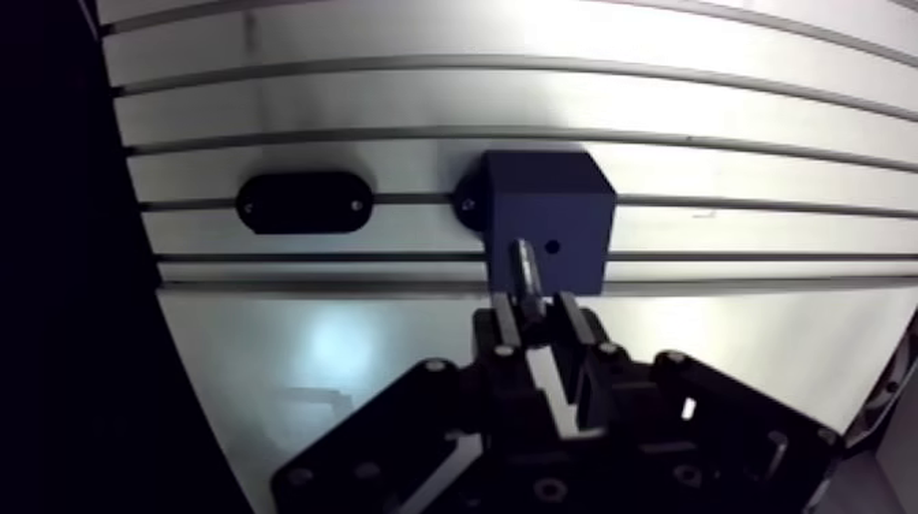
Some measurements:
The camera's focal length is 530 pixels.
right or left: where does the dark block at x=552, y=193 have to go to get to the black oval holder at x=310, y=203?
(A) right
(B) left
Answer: B
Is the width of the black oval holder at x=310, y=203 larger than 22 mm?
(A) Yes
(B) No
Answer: A
